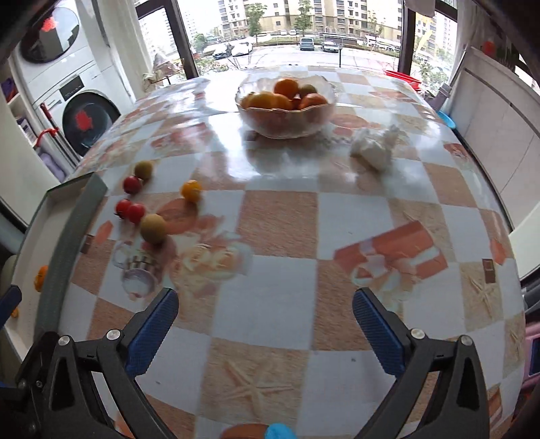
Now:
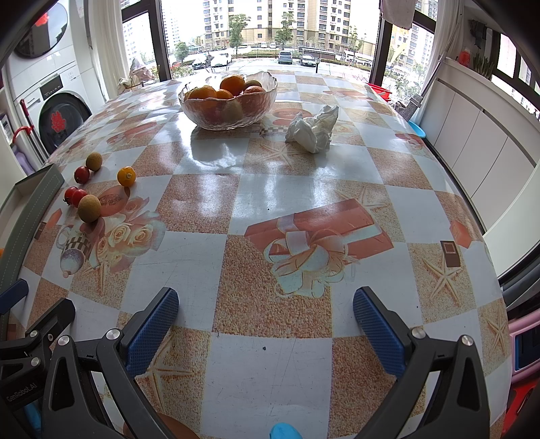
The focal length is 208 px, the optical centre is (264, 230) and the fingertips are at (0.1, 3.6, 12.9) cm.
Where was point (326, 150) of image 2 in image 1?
[389, 166]
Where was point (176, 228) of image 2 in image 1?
[264, 252]
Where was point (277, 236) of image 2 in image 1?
[360, 260]
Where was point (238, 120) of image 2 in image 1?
[302, 131]
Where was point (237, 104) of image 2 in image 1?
[302, 115]
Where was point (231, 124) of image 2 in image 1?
[294, 134]
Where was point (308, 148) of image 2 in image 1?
[375, 165]
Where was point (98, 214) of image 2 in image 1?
[164, 231]
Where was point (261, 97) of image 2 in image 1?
[327, 109]
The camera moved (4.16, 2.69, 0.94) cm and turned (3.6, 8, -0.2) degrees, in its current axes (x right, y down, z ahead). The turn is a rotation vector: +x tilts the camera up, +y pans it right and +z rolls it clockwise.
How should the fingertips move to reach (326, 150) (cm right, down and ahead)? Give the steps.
Same point in image 1: (389, 166)
Lens distortion: too large to triangulate
Depth: about 19.5 cm
Right of the camera: about 6.3 cm
Down from the camera: about -8.2 cm
Offset = (right, down, depth) - fingertips = (6.3, -8.2, 19.5) - (0.1, 3.6, 12.9) = (6.2, -11.8, 6.6) cm
Between the fingers? no
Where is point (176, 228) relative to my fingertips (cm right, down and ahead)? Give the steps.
Same point in image 1: (264, 252)
Lens distortion: too large to triangulate
Depth: about 14.1 cm
Right of the camera: about -6.4 cm
Down from the camera: about -0.1 cm
Offset = (right, down, depth) - fingertips = (-6.4, -0.1, 14.1) - (0.1, 3.6, 12.9) = (-6.5, -3.7, 1.2) cm
Between the fingers? no
